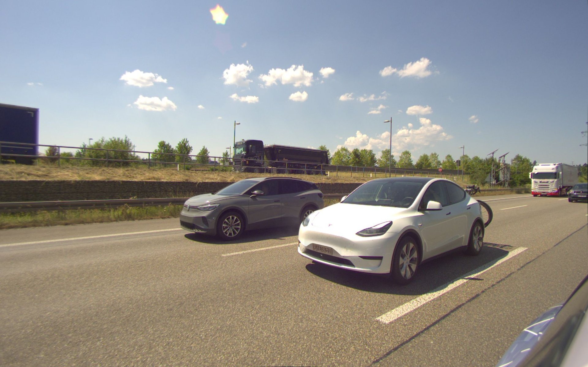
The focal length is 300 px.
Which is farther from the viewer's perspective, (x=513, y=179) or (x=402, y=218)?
(x=513, y=179)

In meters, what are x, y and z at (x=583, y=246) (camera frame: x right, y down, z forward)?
(6.90, 1.51, 7.16)

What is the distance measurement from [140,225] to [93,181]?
17.0 feet

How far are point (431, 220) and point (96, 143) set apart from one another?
152 ft

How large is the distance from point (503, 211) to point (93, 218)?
18874mm

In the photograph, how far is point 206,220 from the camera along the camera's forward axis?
7.87 metres

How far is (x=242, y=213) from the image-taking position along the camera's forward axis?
7909mm

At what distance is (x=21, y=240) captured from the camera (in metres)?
7.53

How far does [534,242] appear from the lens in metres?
7.57

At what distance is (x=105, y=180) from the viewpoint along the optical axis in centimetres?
1389

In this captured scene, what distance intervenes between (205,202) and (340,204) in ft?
12.8

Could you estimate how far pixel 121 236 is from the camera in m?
8.17

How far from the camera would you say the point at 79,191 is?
43.0 feet

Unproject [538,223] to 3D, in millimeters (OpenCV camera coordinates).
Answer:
(9269, 1545, 11347)

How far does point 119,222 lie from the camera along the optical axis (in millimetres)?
10887

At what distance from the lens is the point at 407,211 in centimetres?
484

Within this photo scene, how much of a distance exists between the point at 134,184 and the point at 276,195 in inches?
358

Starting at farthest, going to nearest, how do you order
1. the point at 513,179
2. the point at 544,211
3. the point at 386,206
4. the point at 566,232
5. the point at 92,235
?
1. the point at 513,179
2. the point at 544,211
3. the point at 566,232
4. the point at 92,235
5. the point at 386,206

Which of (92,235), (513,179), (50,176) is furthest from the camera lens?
(513,179)

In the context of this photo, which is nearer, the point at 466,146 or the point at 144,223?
the point at 144,223

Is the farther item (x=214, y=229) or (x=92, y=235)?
(x=92, y=235)

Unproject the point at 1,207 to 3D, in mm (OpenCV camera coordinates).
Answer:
(-8967, 836, 9456)

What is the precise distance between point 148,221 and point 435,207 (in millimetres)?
9708
